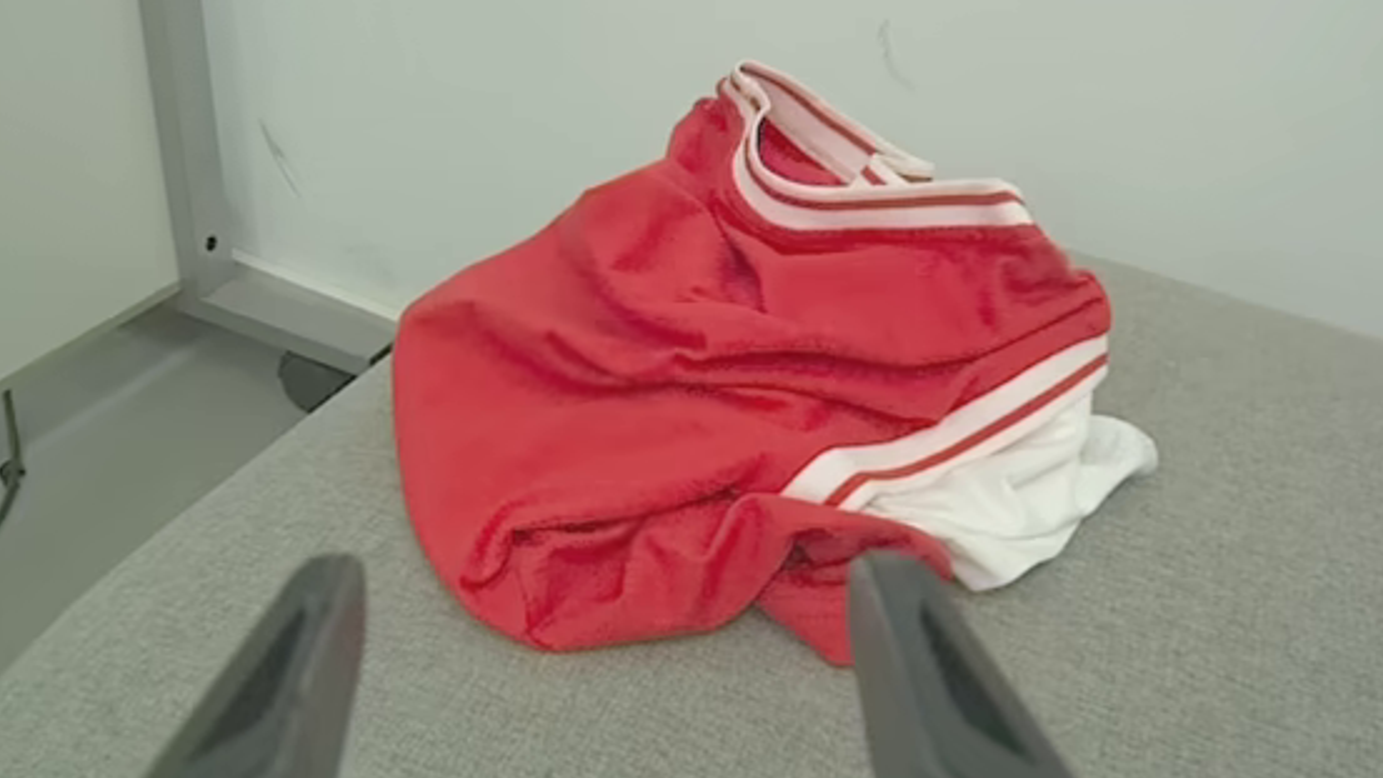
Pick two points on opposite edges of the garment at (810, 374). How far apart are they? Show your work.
True span ≈ 19.6 cm
Edge pixels: (477, 617), (1029, 215)
Span in pixels = sqrt((1029 - 477)^2 + (617 - 215)^2) = 683 px
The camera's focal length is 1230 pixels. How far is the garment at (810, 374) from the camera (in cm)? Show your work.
Depth = focal length * true span / span in pixels = 1230 * 19.6 / 683 = 35.3 cm
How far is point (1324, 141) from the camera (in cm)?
60.6
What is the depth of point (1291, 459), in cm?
39.2
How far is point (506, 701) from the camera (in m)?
0.307
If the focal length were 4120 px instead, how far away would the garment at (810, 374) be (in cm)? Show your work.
Depth = focal length * true span / span in pixels = 4120 * 19.6 / 683 = 118.2 cm
